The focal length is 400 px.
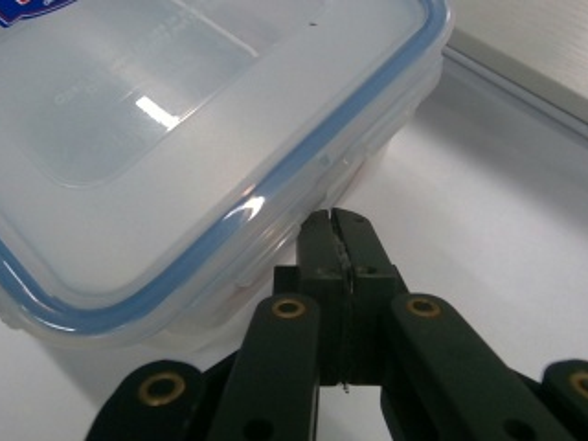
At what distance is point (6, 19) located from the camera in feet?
0.65

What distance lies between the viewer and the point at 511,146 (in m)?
0.16

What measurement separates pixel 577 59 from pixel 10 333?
0.24 metres

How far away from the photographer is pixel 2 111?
0.591 feet

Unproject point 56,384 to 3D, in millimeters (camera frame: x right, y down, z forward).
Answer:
(-79, 55, 132)

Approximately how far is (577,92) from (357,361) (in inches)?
5.82

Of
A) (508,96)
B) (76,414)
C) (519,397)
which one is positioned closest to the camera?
(519,397)

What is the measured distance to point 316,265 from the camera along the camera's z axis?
85 millimetres

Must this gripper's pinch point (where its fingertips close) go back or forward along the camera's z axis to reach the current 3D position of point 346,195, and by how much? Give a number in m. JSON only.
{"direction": "forward", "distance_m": 0.044}

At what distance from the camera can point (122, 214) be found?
0.16 metres

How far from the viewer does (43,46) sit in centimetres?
19.4

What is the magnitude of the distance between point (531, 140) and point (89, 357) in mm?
189

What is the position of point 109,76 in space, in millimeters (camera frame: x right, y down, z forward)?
(-88, -69, 189)

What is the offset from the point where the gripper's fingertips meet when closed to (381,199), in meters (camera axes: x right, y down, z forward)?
(0.025, -0.015, 0.043)

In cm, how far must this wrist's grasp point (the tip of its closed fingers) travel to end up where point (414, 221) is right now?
5.4

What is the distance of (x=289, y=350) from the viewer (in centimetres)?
6.1

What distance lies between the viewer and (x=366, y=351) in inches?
3.10

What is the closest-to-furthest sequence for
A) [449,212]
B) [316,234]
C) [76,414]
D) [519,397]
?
1. [519,397]
2. [316,234]
3. [76,414]
4. [449,212]

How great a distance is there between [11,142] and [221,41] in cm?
10.5

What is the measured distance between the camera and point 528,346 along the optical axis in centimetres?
13.2

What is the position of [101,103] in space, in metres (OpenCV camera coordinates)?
(-0.088, -0.053, 0.182)

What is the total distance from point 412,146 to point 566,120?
0.215 feet

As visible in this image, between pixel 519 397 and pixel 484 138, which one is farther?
pixel 484 138

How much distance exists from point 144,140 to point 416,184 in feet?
0.38

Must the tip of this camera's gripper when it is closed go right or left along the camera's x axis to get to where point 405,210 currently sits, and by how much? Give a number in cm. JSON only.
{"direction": "right", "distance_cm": 3.4}

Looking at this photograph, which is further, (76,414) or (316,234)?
(76,414)

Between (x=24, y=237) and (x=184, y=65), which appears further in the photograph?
(x=184, y=65)
